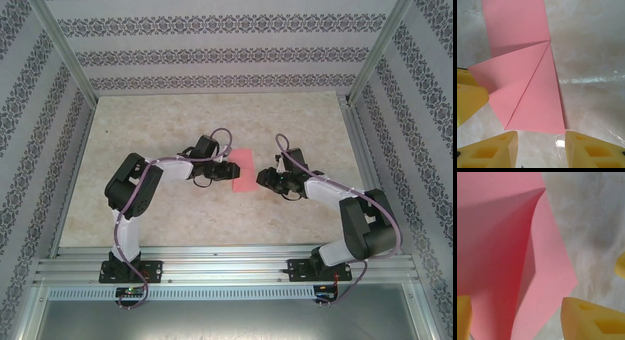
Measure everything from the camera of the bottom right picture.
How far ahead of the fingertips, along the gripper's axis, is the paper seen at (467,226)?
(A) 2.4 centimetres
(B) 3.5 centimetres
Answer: (A)
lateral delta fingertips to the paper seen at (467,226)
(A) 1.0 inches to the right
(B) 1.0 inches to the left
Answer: (B)
